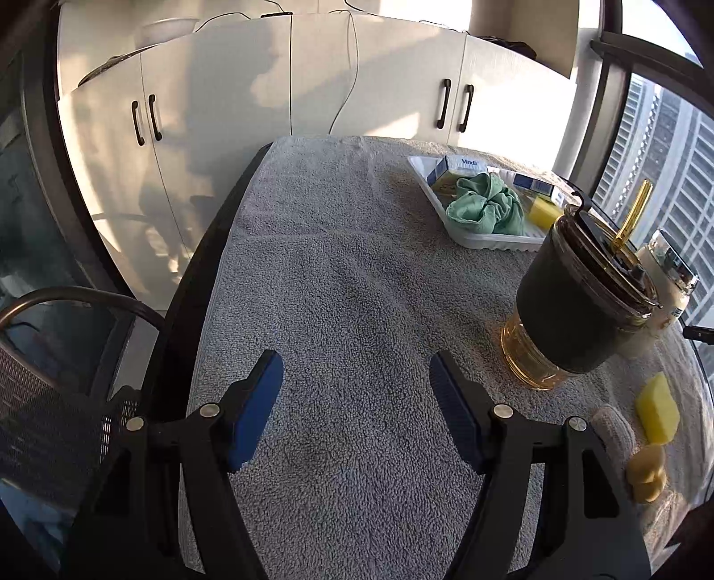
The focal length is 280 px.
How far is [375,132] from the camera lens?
582 mm

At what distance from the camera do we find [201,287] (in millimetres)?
214

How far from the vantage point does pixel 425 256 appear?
0.831 ft

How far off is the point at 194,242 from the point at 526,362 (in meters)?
0.90

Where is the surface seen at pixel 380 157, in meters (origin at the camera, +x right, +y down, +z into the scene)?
(0.043, -0.215, 0.427)

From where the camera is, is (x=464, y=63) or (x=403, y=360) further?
(x=464, y=63)

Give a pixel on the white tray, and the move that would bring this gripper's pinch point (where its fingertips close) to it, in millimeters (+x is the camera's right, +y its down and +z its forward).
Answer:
(500, 241), offset (149, -79, 120)

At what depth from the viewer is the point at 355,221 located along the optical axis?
0.28 meters

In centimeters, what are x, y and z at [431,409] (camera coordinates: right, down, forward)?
(4.7, 7.7, 15.3)

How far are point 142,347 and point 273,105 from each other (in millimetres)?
1044

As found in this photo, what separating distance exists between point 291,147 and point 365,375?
0.43 metres

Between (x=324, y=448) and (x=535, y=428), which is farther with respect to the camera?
(x=324, y=448)

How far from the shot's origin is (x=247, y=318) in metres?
0.19

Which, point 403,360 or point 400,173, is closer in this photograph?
point 403,360

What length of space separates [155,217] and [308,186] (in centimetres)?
65.8

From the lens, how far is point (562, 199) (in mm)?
319

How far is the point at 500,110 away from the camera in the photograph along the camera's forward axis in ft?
1.73

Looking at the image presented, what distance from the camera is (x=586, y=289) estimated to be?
10.0cm
